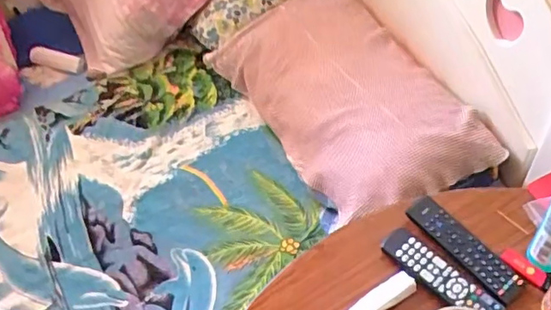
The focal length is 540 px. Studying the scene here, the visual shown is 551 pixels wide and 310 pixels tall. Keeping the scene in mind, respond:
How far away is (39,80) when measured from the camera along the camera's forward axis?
1.42 m

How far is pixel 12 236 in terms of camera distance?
3.815 feet

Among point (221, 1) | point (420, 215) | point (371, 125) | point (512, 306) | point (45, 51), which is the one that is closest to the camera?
point (512, 306)

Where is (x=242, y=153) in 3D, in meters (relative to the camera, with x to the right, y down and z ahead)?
(-0.067, -0.003, 1.204)

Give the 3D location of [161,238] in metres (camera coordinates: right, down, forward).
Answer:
(-0.224, 0.168, 1.129)

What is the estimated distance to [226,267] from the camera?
3.516 ft

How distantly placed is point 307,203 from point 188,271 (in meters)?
0.26

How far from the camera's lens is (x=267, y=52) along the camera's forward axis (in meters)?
1.19

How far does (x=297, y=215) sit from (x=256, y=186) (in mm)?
120

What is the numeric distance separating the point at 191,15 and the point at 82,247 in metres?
0.56

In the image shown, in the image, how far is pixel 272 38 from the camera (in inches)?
46.12

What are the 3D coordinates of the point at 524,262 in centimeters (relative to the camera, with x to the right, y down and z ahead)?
(34.3, 14.9, 69.7)

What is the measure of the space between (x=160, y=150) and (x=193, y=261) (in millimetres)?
275

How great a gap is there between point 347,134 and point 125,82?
582 mm

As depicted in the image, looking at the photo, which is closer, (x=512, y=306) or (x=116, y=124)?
(x=512, y=306)

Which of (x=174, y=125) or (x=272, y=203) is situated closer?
(x=272, y=203)

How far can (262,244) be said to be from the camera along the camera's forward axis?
1085 millimetres

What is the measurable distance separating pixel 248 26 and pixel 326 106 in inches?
11.58

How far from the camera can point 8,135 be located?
128.6cm

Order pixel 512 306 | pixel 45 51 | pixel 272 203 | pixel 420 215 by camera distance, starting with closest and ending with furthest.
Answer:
1. pixel 512 306
2. pixel 420 215
3. pixel 272 203
4. pixel 45 51

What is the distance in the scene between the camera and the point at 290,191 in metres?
1.12

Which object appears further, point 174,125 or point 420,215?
point 174,125

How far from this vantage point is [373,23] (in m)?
1.11
